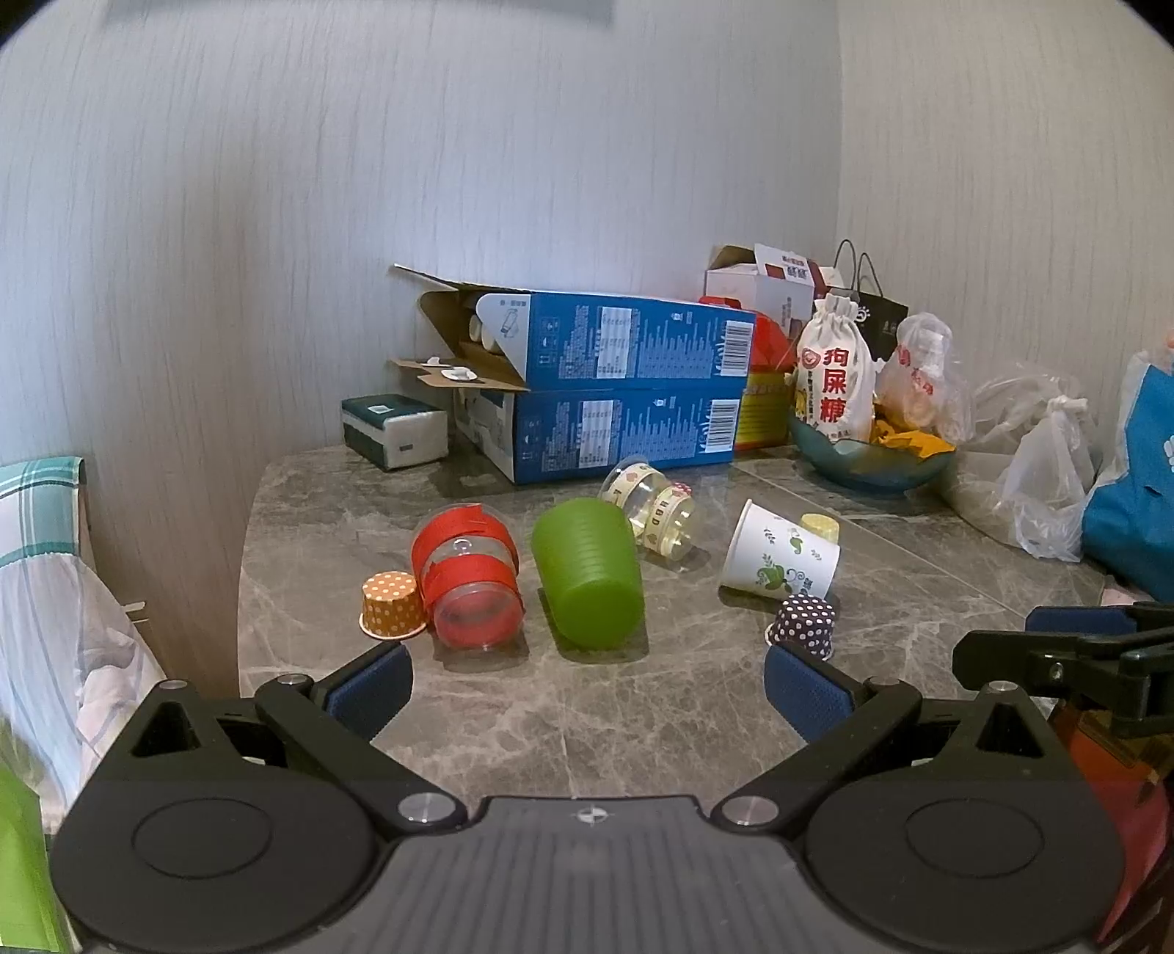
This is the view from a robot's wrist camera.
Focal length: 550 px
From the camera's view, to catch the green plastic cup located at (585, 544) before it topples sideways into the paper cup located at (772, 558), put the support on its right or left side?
Right
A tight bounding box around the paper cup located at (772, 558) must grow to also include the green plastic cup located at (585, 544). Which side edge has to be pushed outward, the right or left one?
Left
